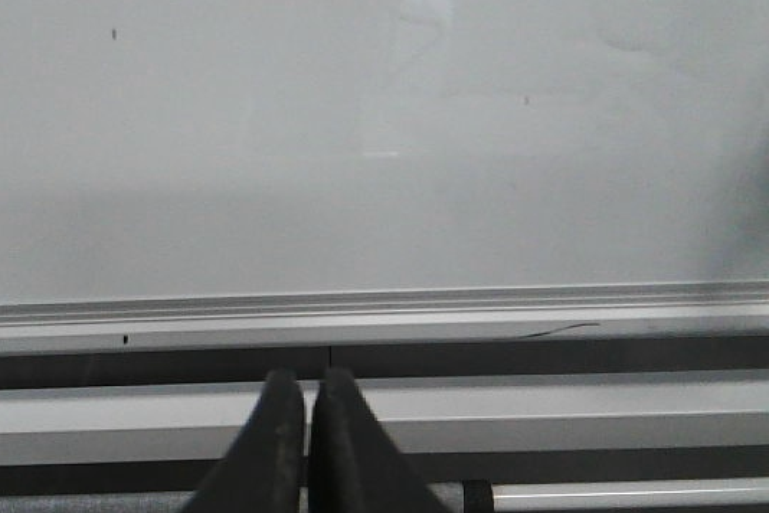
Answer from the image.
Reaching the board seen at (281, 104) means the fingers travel 0 inches to the left, 1 inch up and 4 inches forward.
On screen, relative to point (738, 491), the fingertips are higher.
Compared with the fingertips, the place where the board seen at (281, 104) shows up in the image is higher.
